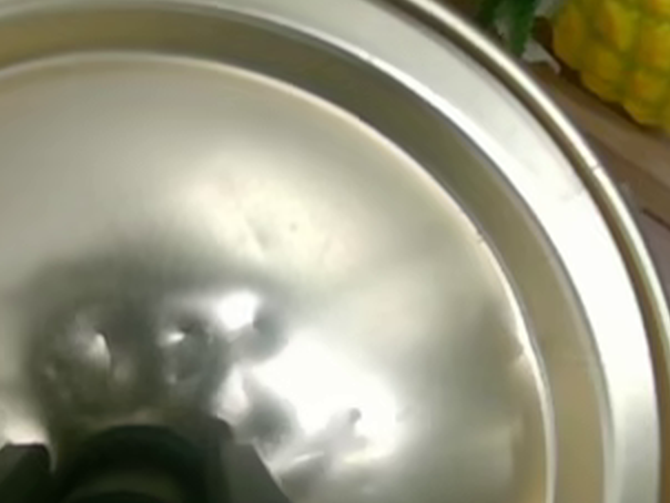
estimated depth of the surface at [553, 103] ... 0.133 m
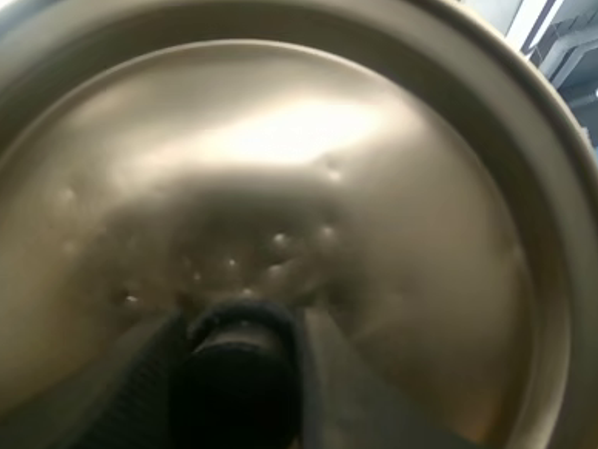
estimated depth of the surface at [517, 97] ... 0.138 m
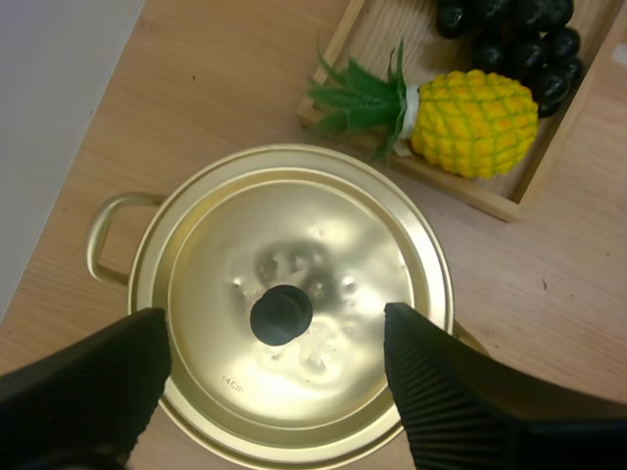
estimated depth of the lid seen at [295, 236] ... 0.199 m
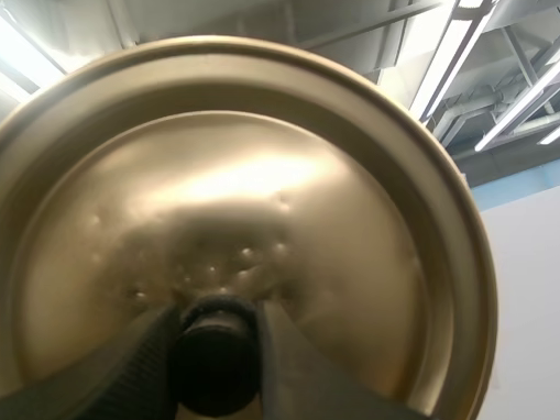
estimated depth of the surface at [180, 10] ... 2.220 m
